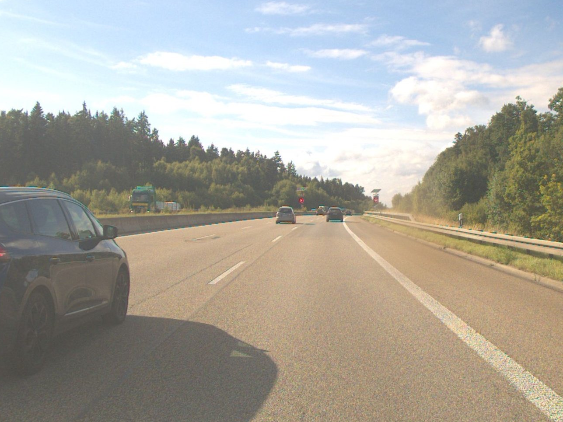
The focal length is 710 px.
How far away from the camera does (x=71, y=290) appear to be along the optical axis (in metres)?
7.24

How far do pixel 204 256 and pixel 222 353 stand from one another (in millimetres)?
14383

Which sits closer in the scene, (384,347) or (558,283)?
(384,347)

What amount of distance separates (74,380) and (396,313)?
5.22m

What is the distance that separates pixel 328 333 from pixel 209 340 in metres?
1.46

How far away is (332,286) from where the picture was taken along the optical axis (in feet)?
44.5

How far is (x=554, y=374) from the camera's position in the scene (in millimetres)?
6407

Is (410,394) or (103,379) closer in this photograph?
(410,394)

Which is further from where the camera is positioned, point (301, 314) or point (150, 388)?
point (301, 314)

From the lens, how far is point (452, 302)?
37.0 ft

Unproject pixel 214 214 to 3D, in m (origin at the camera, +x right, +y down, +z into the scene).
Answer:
(-6.34, 0.30, 67.80)

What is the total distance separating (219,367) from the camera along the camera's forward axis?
6705 mm

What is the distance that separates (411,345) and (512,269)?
1147 centimetres

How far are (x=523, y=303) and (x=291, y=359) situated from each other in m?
5.58

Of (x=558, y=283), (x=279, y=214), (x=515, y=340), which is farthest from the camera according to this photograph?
(x=279, y=214)

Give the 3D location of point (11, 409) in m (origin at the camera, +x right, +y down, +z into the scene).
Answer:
(-1.97, 1.38, 5.34)

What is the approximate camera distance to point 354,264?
18616mm

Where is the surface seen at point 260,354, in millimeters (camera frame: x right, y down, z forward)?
(-217, 1412, 7303)

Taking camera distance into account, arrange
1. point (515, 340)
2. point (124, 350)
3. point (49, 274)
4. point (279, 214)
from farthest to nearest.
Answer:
point (279, 214)
point (515, 340)
point (124, 350)
point (49, 274)

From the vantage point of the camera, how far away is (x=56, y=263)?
6.86 metres

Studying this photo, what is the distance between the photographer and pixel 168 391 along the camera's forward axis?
5.89 metres

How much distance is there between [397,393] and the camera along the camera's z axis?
18.9 feet

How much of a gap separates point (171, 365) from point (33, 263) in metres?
1.57
